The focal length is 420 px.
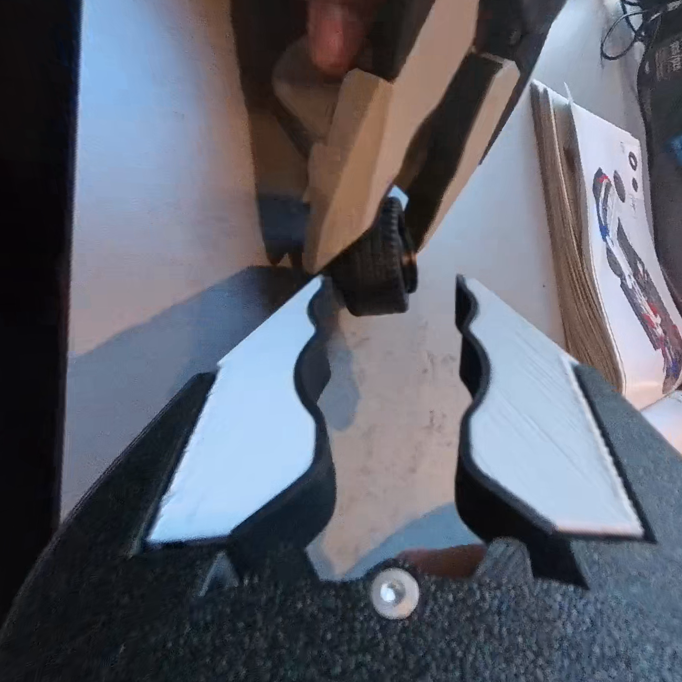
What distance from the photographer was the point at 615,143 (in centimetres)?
35.9

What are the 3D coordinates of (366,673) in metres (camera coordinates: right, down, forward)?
(0.003, 0.035, 0.047)

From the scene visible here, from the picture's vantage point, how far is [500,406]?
8.1cm

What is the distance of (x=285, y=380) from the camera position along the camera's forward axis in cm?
9.3

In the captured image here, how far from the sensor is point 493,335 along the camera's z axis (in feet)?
0.332

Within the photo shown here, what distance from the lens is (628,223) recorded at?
351mm

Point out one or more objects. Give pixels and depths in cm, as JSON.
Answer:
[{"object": "open instruction booklet", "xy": [608, 255], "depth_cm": 30.3}]

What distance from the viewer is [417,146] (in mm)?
170

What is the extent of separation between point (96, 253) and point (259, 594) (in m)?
0.123

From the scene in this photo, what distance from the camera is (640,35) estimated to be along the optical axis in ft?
1.372

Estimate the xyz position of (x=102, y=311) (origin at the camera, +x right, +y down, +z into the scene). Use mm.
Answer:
(-71, -10, 141)

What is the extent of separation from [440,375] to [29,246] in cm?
19.8

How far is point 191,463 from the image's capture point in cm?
7.7

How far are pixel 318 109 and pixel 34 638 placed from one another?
139mm

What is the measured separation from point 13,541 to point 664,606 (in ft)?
0.714
